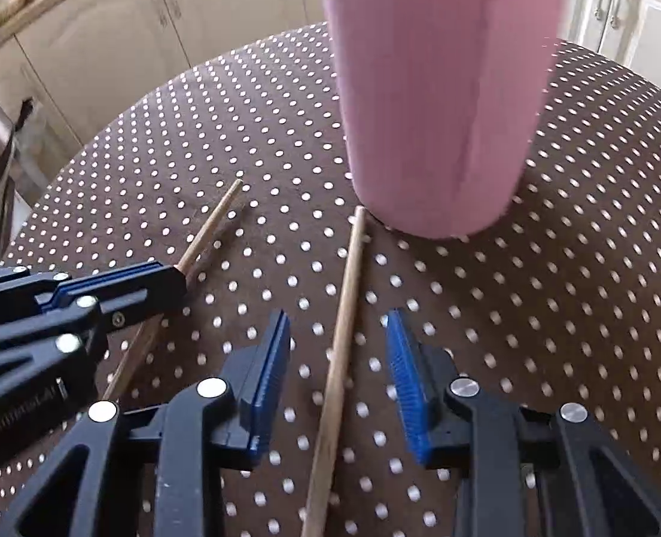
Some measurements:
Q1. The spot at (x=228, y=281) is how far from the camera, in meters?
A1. I'd say 0.154 meters.

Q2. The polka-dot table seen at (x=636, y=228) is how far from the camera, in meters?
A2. I'd say 0.134 meters.

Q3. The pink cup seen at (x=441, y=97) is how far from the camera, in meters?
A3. I'd say 0.090 meters.

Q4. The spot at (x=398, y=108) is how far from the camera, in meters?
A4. I'd say 0.101 meters.

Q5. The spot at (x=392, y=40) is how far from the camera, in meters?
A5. I'd say 0.081 meters.

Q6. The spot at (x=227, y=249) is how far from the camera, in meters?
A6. I'd say 0.162 meters.

